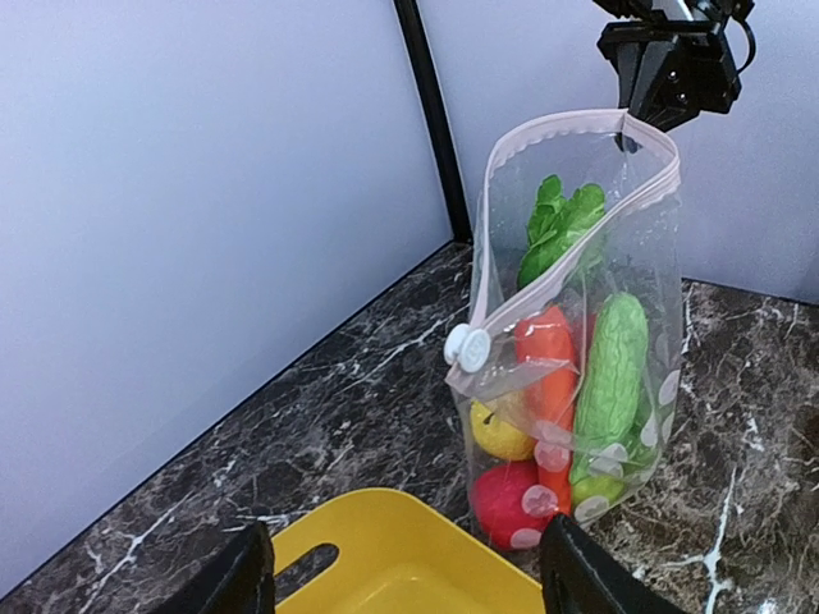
<question>Turn this photo upside down. Is the gripper then to the right or left of the yellow toy lemon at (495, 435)? Format: JSON</question>
<answer>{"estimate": "right"}</answer>
<question>Turn this photo upside down. Is the gripper then to the left or right of the round red toy fruit at (513, 508)? Format: JSON</question>
<answer>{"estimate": "right"}</answer>
